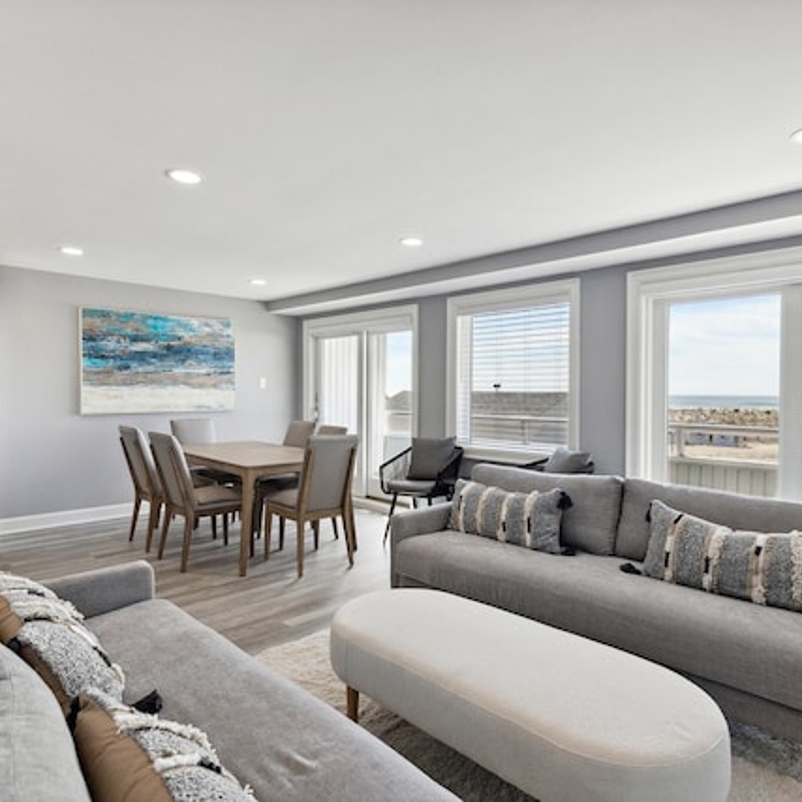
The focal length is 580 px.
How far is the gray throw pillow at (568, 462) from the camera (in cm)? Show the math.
Edges: (543, 465), (594, 464)
True size: about 35.3 cm
Size in pixels = sqrt((594 - 543)^2 + (465 - 464)^2) = 51 px
Depth = focal length * true size / size in pixels = 580 * 35.3 / 51 = 401.5 cm
